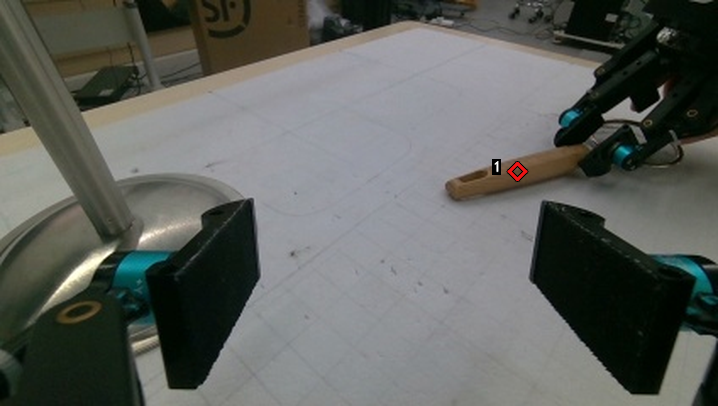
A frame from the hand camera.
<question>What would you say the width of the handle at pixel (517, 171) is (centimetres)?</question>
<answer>2.2</answer>
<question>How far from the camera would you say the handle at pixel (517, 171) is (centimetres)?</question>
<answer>26.7</answer>
